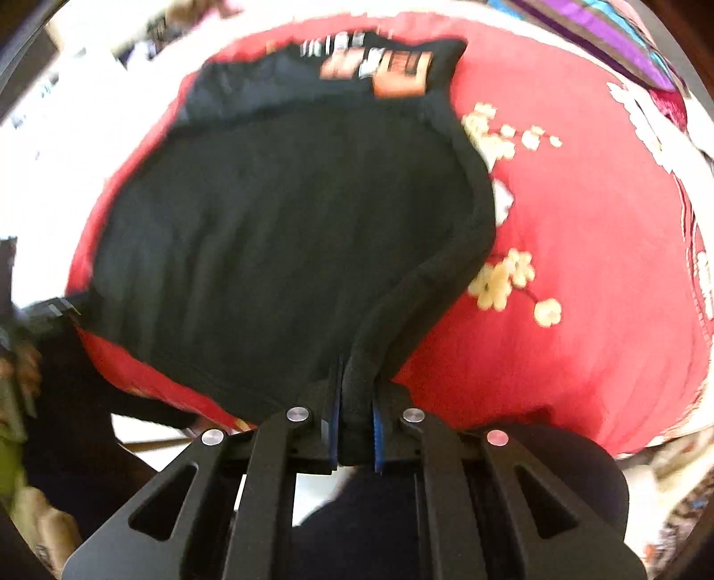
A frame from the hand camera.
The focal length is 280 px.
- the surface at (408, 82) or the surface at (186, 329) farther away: the surface at (408, 82)
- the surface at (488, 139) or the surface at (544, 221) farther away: the surface at (488, 139)
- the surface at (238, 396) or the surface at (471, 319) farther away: the surface at (238, 396)
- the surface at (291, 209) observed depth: 17.5 centimeters
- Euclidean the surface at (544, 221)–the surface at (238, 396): 22.9 centimeters
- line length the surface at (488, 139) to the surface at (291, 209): 16.3 centimeters
